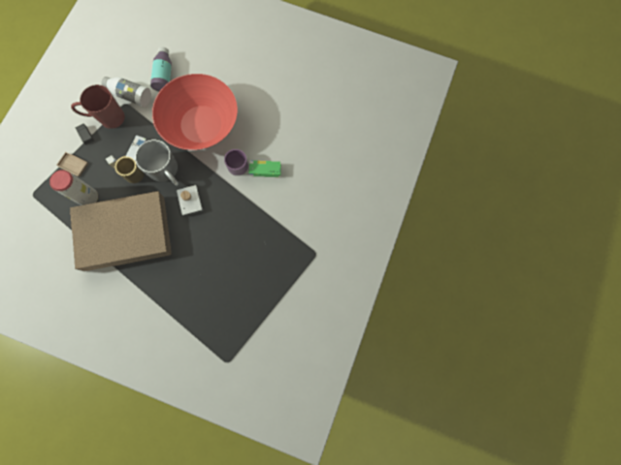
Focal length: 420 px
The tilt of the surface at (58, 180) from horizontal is 0 degrees.
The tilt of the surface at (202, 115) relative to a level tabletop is 0 degrees.
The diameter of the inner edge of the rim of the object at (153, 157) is 0.084 m.
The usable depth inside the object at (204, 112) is 0.072 m.
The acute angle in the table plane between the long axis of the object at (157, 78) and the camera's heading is 4 degrees.
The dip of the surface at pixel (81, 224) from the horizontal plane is 0 degrees.
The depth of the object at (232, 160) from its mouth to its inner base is 0.043 m.
